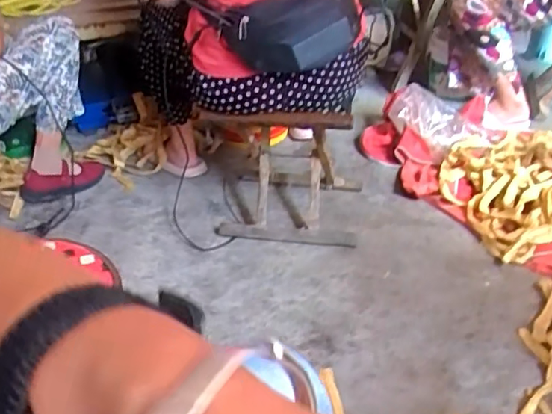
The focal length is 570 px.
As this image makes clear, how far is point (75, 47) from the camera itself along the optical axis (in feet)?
4.68

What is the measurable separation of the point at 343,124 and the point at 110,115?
3.127ft

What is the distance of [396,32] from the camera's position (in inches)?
93.91

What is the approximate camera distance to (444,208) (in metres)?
1.46

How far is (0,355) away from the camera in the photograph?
146 millimetres

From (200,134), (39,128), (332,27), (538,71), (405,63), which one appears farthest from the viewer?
(538,71)

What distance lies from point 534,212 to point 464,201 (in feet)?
0.58

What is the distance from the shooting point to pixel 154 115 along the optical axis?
66.85 inches

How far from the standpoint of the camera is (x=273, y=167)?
157.2cm

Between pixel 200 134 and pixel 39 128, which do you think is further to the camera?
pixel 200 134

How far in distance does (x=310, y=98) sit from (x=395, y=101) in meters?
0.58

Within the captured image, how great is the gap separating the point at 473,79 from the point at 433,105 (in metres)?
0.19

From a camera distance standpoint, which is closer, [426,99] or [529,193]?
[529,193]

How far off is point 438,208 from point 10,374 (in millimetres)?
1414

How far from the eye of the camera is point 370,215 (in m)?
1.43

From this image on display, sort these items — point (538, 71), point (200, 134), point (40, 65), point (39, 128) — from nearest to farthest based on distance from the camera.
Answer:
point (40, 65), point (39, 128), point (200, 134), point (538, 71)

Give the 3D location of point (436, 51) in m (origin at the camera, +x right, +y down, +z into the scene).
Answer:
(0.534, -0.517, 1.940)

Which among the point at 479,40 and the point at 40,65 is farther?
the point at 479,40

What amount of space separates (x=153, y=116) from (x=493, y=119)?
1.16 m

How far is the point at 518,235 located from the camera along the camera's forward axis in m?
1.31

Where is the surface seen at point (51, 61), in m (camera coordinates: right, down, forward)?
(-0.540, -0.349, 1.349)

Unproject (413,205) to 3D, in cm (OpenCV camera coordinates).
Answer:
(35.6, -0.5, 150.5)

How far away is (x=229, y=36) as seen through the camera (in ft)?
3.56
